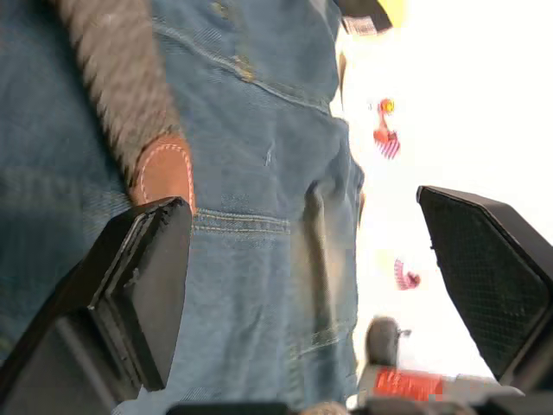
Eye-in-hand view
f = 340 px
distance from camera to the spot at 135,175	13 cm
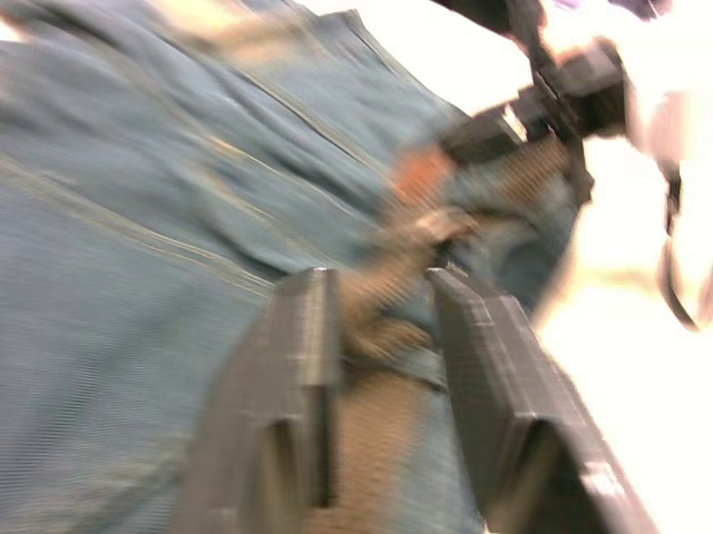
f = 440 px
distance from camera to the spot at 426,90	43 cm
